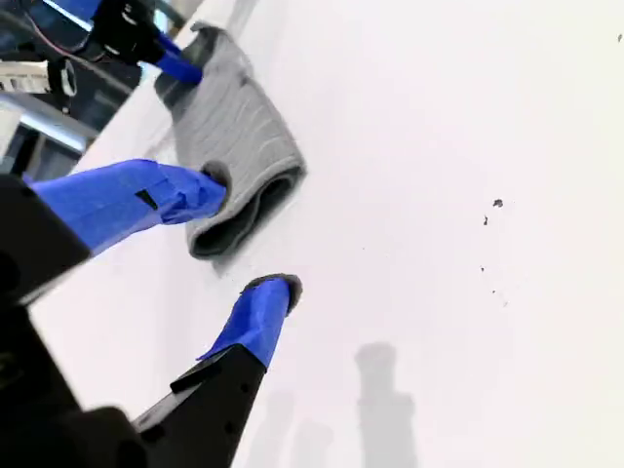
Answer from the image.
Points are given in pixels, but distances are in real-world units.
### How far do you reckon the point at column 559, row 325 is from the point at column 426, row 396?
My estimate is 5.6 centimetres.

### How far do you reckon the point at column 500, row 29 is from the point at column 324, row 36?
My estimate is 14.6 centimetres.

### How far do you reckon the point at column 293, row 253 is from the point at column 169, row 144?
My estimate is 24.8 centimetres.

